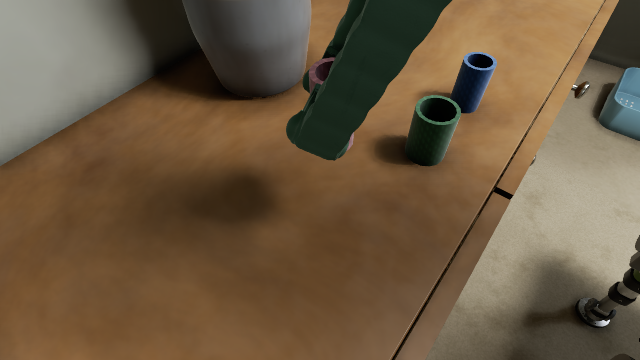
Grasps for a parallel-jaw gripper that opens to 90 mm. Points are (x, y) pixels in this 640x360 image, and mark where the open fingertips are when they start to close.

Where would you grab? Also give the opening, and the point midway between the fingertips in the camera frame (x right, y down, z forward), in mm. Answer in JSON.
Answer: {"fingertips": [[400, 123], [462, 139]], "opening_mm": 65, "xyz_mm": [117, -51, 351]}

